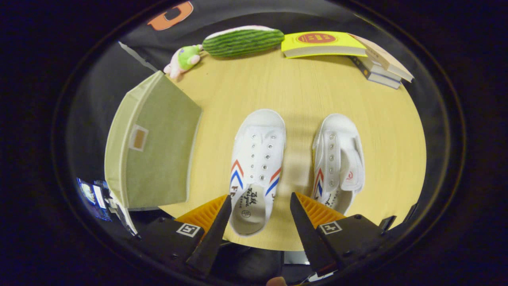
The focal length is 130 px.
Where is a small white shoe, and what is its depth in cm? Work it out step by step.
Location: (260, 138)
Endpoints: (231, 168), (279, 176)
Apparent span = sqrt((279 - 231)^2 + (176 - 168)^2) = 49 px
Physical span ≈ 7.1 cm
Depth = focal length * physical span / apparent span = 130 * 7.1 / 49 = 18.8 cm
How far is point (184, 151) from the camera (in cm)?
25.6
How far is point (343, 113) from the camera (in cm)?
22.8
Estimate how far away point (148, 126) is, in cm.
15.4
